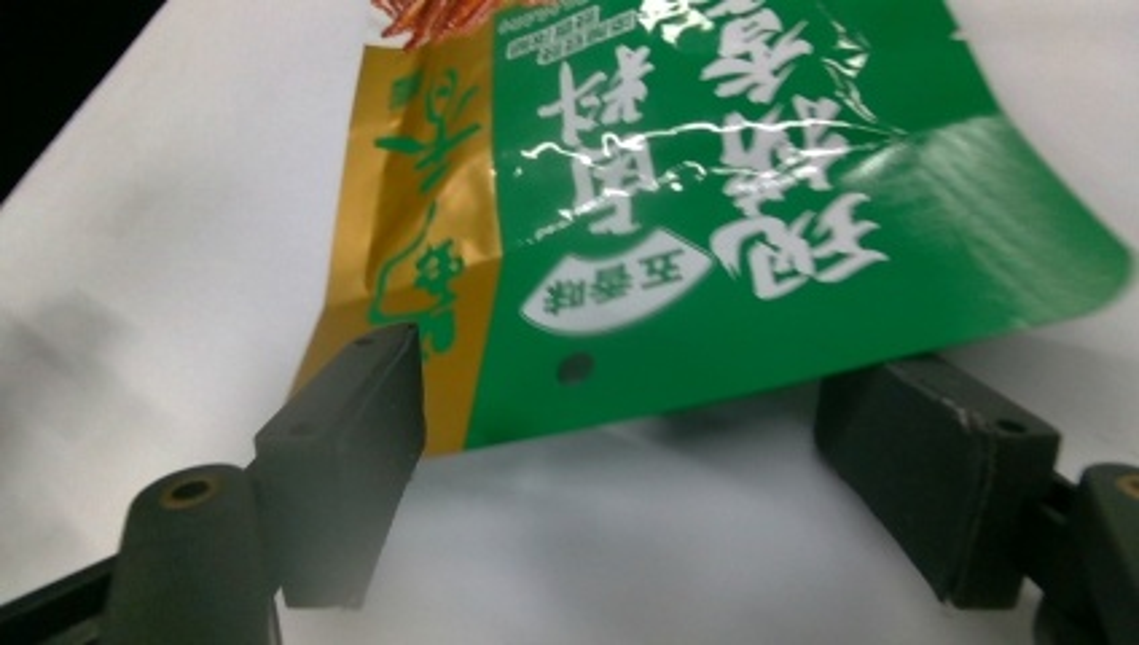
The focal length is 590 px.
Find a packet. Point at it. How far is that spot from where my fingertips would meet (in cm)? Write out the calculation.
Where the fingertips would meet: at (614, 356), depth ≈ 11.2 cm
Packet: at (697, 202), depth ≈ 12.8 cm
Forward = object depth - fingertip depth = 12.8 - 11.2 = 1.6 cm
Right of the fingertips ≈ 1.9 cm
Down from the fingertips ≈ -3.3 cm
Straight-line distance = √(forward² + right² + down²) = √(1.6² + 1.9² + (-3.3)²) = 4.1 cm
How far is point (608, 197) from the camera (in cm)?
13.7
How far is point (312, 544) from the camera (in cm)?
7.0
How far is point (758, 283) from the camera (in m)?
0.114
